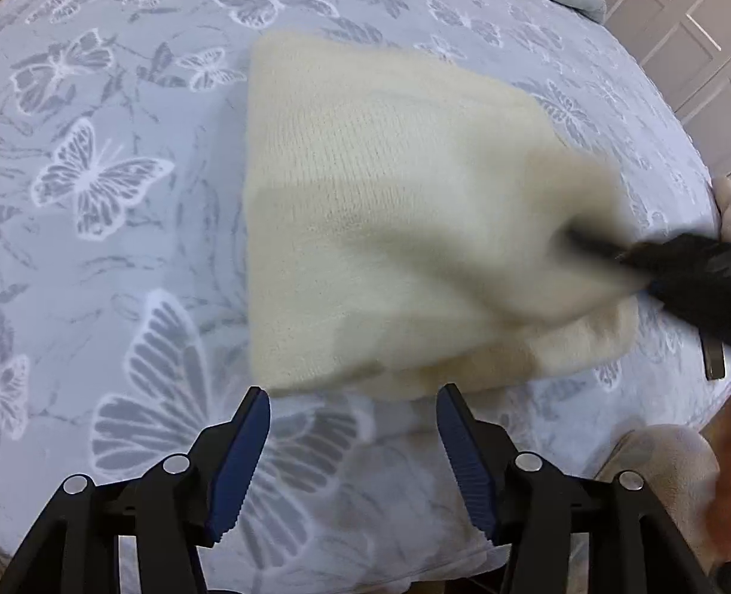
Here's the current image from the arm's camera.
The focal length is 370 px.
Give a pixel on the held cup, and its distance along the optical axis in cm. I don't see the held cup anywhere in the frame.
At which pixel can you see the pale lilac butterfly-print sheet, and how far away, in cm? <72, 195>, 18.6 cm
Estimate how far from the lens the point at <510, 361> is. About 19.9 cm.
